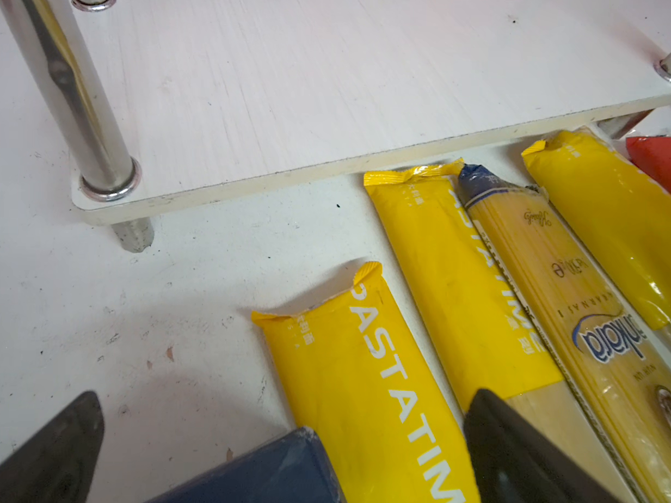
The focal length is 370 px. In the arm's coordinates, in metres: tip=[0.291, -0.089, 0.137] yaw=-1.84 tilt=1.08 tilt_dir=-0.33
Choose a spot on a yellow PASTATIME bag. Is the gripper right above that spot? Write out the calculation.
Yellow PASTATIME bag: at (361, 388)
Spot straight below the gripper: (262, 437)
Error right in the image ≈ 0.056 m
Error up in the image ≈ 0.025 m
Image right, in the arm's axes = (cos(yaw), sin(yaw)) = (cos(-1.84), sin(-1.84)) = (-0.266, -0.964)
Image up, in the arm's axes = (-sin(yaw), cos(yaw)) = (0.964, -0.266)
Move = error right * image right + error up * image up = 0.056 * (-0.266, -0.964) + 0.025 * (0.964, -0.266) = (0.009, -0.061) m
Target = tip + move = (0.291, -0.089) + (0.009, -0.061) = (0.300, -0.150) m
Length of the move = sqrt(0.009^2 + (-0.061)^2) = 0.062 m
Lined up (within 0.02 m)? 0.062 >= 0.02, so no
